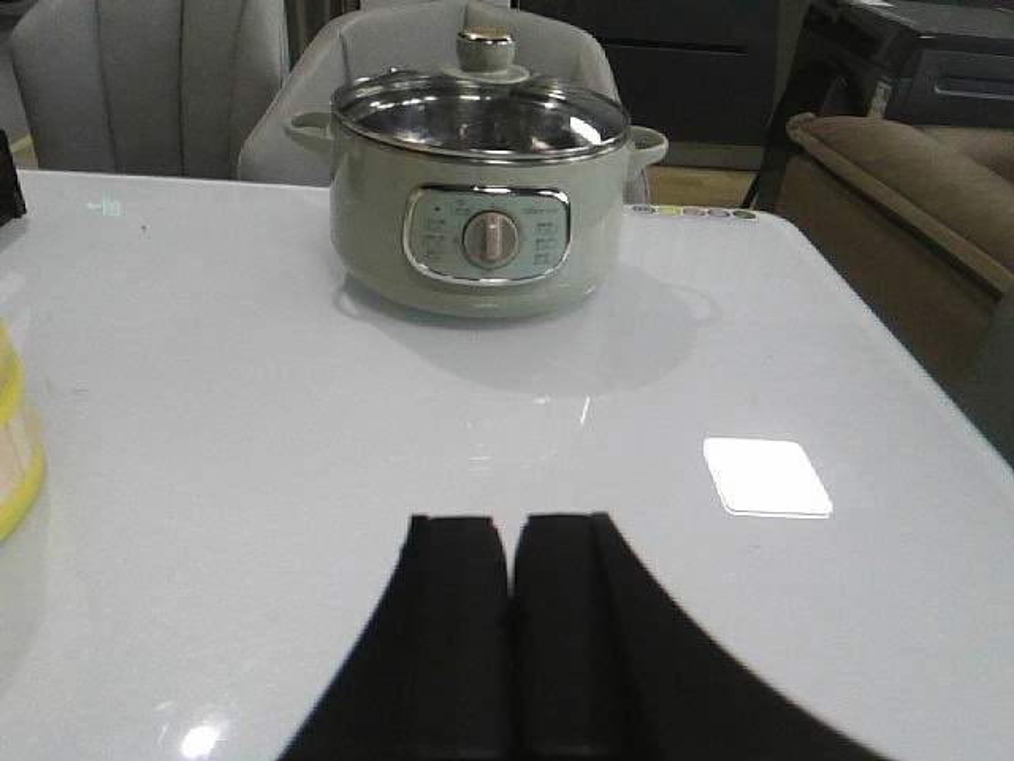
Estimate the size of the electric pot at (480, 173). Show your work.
True size ≈ 25.3 cm
Edge pixels: (336, 248), (628, 117)
Apparent size = sqrt((628 - 336)^2 + (248 - 117)^2) = 320 px
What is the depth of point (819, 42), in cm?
202.7
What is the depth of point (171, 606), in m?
0.372
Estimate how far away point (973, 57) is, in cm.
162.2
